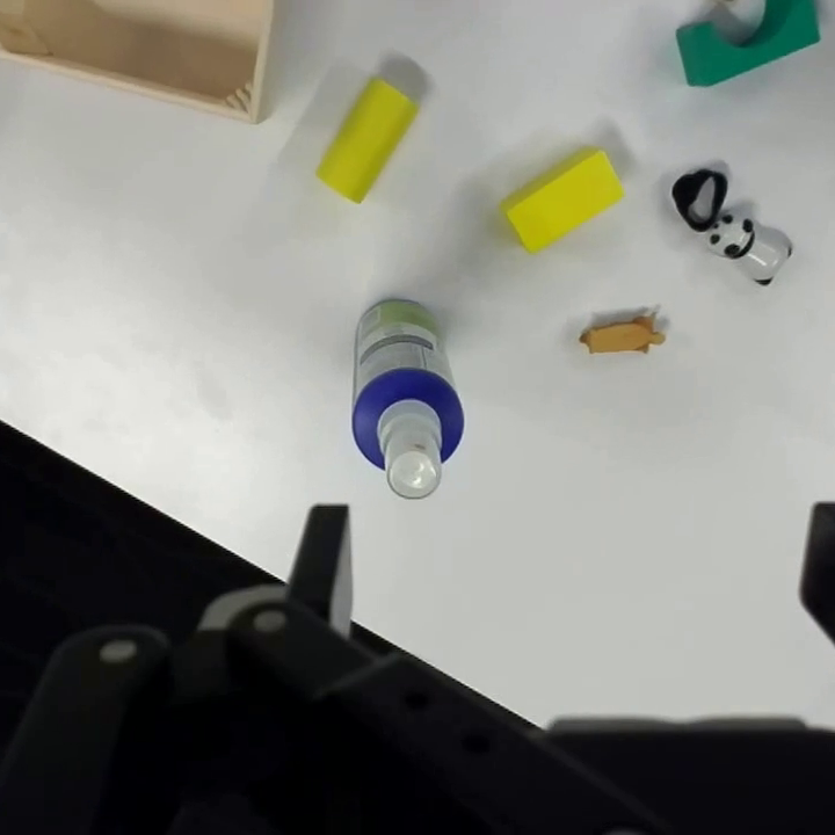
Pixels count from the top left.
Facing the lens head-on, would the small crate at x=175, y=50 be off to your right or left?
right
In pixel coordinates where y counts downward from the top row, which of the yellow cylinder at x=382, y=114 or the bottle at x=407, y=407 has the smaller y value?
the yellow cylinder
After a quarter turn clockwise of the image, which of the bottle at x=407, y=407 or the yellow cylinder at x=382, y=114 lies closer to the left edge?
the bottle
